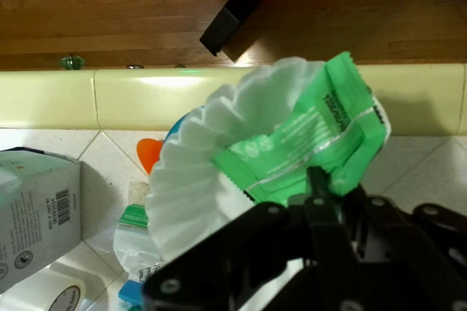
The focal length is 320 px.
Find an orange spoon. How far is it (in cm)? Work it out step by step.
Location: (148, 147)
Opposite edges: (144, 168), (151, 138)
Size in pixels = sqrt((151 - 144)**2 + (168 - 138)**2) = 31 px
Actual size ~ 2.8 cm
Distance = focal length * actual size / size in pixels = 320 * 2.8 / 31 = 28.9 cm
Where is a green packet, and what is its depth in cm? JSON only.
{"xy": [332, 134], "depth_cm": 15.6}
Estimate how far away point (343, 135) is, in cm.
15.5
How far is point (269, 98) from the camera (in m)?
0.17
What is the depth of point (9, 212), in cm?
24.8
